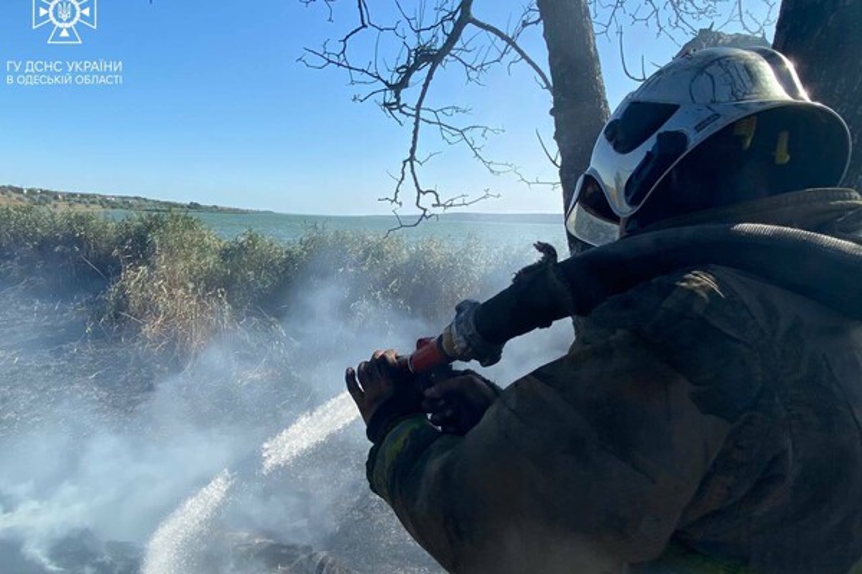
Does a 10 inches opening suffice to grasp the protective glove at column 382, row 393 across its width? Answer: Yes.
What's the depth of the white helmet at column 707, row 139 in this frame? Roughly is fine. Answer: Looks like 36 inches.
